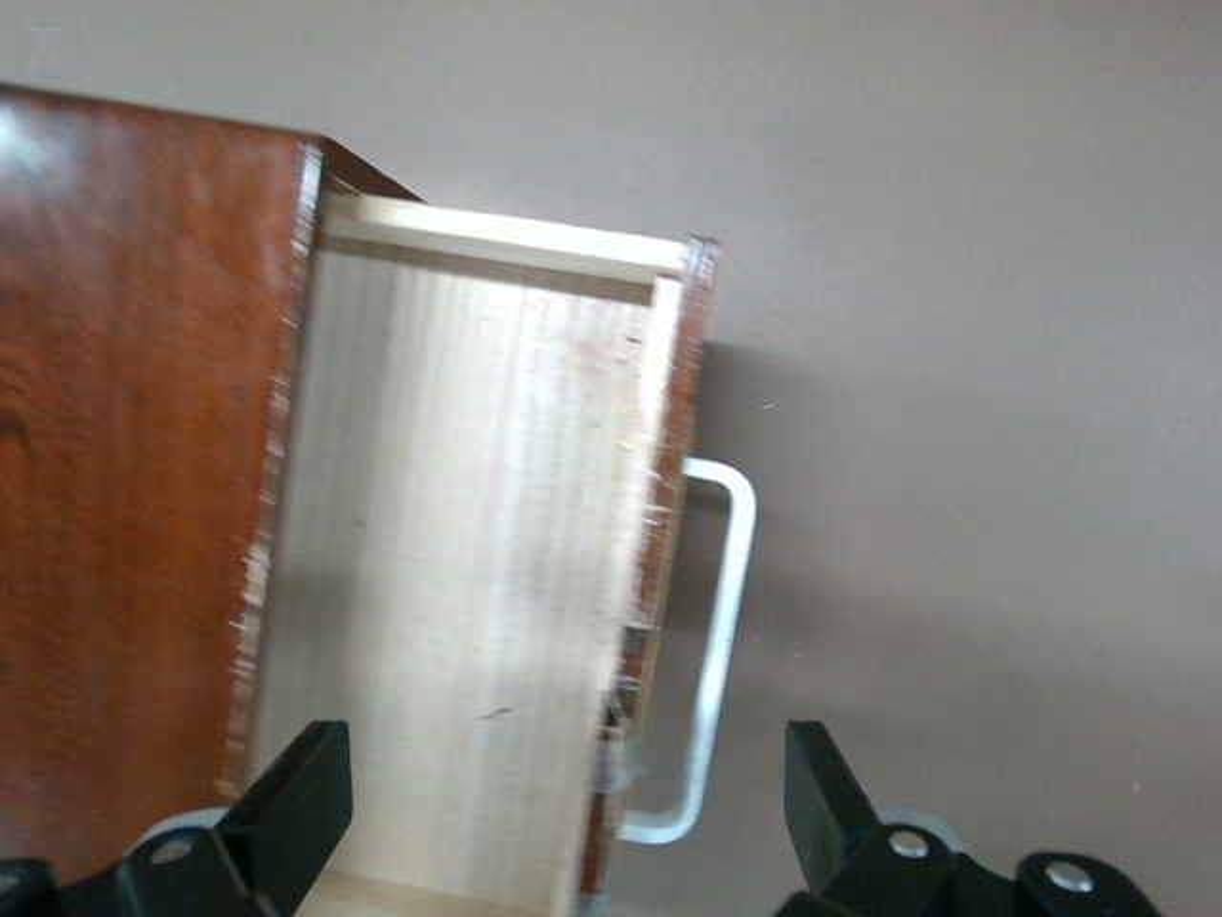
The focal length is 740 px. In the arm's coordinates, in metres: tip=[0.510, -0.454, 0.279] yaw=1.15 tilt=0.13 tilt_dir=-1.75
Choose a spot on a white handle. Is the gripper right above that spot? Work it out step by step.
White handle: pixel (669, 826)
Where the gripper would land: (625, 604)
Error right in the picture ≈ 0.013 m
Error up in the picture ≈ -0.109 m
Picture right, in the arm's axes = (cos(yaw), sin(yaw)) = (cos(1.15), sin(1.15)) = (0.408, 0.913)
Picture up, in the arm's axes = (-sin(yaw), cos(yaw)) = (-0.913, 0.408)
Move = error right * picture right + error up * picture up = 0.013 * (0.408, 0.913) + (-0.109) * (-0.913, 0.408) = (0.105, -0.033) m
Goal = tip + move = (0.510, -0.454) + (0.105, -0.033) = (0.615, -0.487) m
Distance to move = sqrt(0.105^2 + (-0.033)^2) = 0.110 m
Lined up (within 0.02 m)? 0.110 >= 0.02, so no
